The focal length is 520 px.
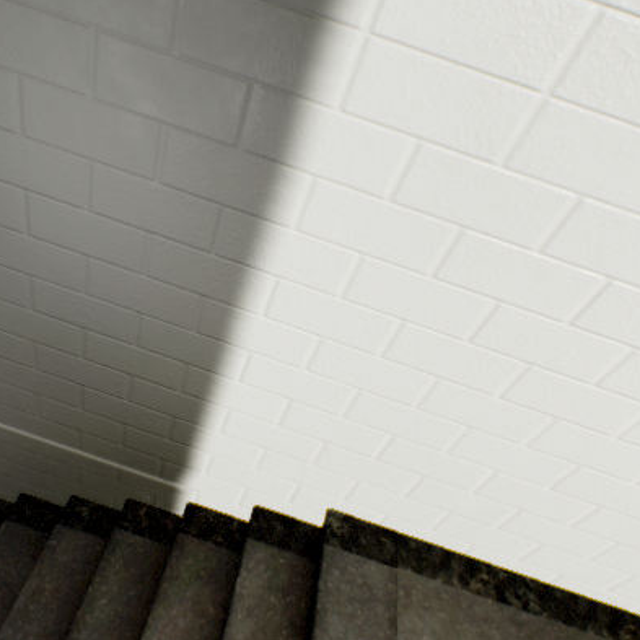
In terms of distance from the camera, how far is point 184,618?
2070mm

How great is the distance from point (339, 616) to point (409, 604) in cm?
32

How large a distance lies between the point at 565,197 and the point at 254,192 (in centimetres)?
75

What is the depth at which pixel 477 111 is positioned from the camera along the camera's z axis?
4.08 feet

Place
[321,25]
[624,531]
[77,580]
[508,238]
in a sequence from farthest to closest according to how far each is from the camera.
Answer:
[77,580] → [624,531] → [508,238] → [321,25]

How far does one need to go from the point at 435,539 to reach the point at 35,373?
73.8 inches

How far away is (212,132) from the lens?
1316 mm

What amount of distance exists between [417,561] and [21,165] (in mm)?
2141

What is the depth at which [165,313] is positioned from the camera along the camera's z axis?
5.61 ft

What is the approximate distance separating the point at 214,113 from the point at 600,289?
1.09m

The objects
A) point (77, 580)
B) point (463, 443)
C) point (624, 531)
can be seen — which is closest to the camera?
point (463, 443)

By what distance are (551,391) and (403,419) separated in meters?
0.47

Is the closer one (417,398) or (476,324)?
(476,324)

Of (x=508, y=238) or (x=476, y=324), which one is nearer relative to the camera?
(x=508, y=238)

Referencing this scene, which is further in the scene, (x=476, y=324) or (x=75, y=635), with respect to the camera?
(x=75, y=635)

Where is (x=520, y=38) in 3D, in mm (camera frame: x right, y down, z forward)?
(389, -560, 1150)

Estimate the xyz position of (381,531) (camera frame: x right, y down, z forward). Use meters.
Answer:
(0.26, 0.94, 2.32)

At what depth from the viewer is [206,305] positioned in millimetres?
1670

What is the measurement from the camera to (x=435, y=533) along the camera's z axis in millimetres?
2327

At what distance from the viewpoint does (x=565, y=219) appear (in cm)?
138

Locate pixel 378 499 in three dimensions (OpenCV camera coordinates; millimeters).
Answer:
(235, 760, 2226)

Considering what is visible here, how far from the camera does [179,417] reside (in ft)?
6.74

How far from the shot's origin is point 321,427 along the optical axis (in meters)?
1.98
